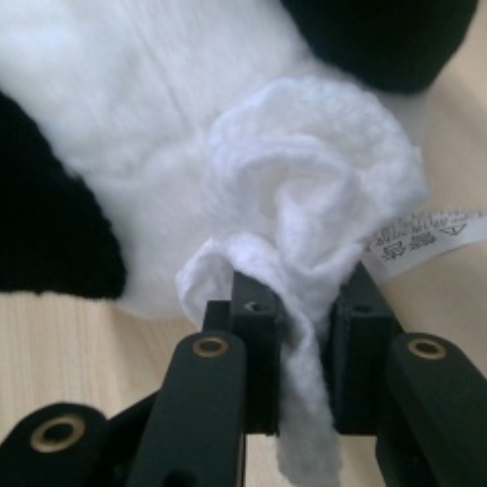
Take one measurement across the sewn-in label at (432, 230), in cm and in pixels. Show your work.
Physical size ~ 1.5 cm
Endpoints: (425, 212), (441, 252)
Apparent size = sqrt((441 - 425)**2 + (252 - 212)**2) = 43 px
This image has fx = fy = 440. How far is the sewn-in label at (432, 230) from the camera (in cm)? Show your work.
Depth = focal length * physical size / apparent size = 440 * 1.5 / 43 = 15.3 cm
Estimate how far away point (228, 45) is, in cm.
8.3
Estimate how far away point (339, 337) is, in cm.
7.9
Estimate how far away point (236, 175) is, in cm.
8.6
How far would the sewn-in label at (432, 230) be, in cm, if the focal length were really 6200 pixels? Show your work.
Depth = focal length * physical size / apparent size = 6200 * 1.5 / 43 = 216.3 cm
